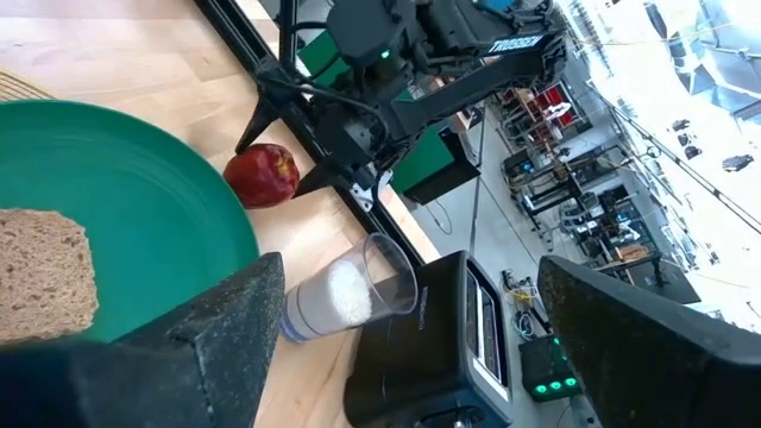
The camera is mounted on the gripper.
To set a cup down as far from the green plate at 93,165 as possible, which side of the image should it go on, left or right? Right.
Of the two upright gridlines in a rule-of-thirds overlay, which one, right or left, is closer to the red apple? Left.
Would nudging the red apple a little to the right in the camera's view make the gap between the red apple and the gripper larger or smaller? Smaller.
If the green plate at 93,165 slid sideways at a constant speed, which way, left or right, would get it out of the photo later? Right.
